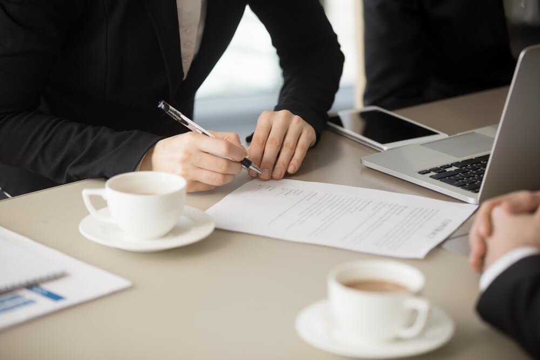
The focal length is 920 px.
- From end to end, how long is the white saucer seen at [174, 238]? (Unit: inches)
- It's about 5.3 in long.
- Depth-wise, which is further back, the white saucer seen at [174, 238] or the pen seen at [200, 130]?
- I'd go with the pen.
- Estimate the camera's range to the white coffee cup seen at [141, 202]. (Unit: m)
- The white coffee cup seen at [141, 202] sits about 0.922 m away.
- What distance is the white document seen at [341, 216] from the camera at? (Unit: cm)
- The camera is 102.6 cm from the white document seen at [341, 216].
